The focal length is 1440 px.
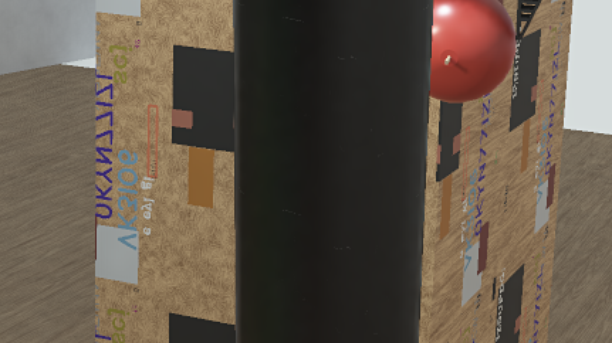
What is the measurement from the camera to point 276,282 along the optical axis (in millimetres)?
385

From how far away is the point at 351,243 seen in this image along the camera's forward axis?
1.233 feet

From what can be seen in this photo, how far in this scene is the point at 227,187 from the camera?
179.5cm

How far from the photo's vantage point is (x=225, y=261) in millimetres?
1820

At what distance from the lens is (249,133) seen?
37.7cm

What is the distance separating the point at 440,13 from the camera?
876mm

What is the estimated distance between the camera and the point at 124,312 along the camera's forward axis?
1.900 metres

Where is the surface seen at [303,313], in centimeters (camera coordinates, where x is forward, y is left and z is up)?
(38.5, 0.1, -3.8)

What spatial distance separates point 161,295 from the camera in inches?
73.66

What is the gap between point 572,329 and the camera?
2.932m

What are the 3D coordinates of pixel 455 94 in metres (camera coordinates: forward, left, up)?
(0.890, -0.093, 0.048)
